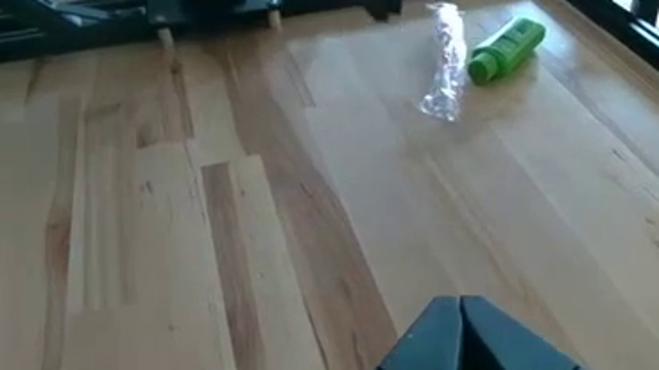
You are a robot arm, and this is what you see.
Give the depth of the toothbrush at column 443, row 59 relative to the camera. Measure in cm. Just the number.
54

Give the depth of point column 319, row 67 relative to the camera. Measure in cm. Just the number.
55

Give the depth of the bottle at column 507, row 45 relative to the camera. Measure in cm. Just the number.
50

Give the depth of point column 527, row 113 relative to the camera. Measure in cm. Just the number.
47

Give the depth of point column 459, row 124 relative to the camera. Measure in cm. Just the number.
46

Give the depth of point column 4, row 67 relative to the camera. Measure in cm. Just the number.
58

